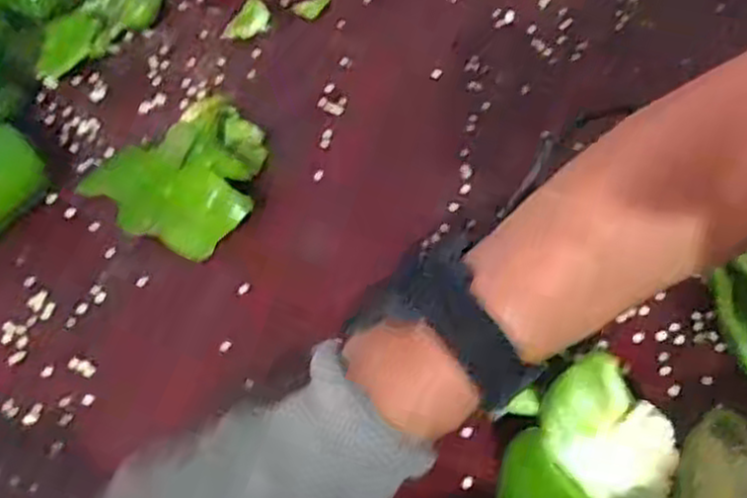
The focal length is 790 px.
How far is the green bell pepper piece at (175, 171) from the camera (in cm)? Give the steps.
Opposite edges: (240, 113), (123, 232)
True size ~ 9.0 cm
Size in pixels = sqrt((240 - 123)**2 + (232 - 113)**2) = 167 px
Depth = focal length * true size / size in pixels = 790 * 9.0 / 167 = 42.6 cm
